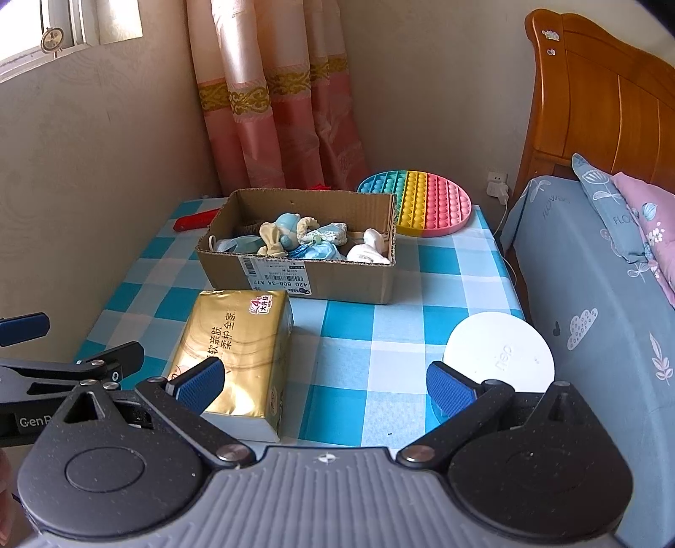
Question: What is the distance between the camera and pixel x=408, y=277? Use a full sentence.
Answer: From the viewpoint of this photo, pixel x=408, y=277 is 15.2 inches away.

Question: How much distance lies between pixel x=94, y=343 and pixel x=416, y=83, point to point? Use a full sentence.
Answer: The vector from pixel x=94, y=343 to pixel x=416, y=83 has a length of 45.2 inches.

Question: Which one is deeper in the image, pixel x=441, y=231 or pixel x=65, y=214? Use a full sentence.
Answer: Of pixel x=65, y=214 and pixel x=441, y=231, the one sitting further away is pixel x=441, y=231.

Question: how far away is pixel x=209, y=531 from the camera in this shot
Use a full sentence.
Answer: The distance between the lens and pixel x=209, y=531 is 1.3 inches.

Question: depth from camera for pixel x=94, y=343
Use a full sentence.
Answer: Measured from the camera, pixel x=94, y=343 is 13.4 inches away.

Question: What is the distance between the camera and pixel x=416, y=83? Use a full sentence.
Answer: From the viewpoint of this photo, pixel x=416, y=83 is 34.9 inches away.

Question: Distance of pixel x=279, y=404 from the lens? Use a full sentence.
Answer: From the lens, pixel x=279, y=404 is about 10.1 inches away.

